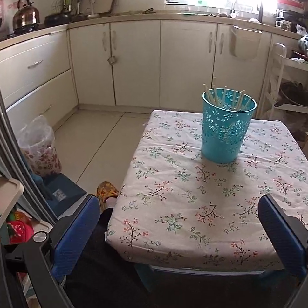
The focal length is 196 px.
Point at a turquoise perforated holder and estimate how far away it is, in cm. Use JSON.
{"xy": [227, 128], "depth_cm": 42.2}
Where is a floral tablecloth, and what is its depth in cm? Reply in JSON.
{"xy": [211, 208], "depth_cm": 37.5}
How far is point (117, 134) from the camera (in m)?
1.324
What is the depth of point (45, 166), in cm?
87.2
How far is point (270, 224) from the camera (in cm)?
9.0
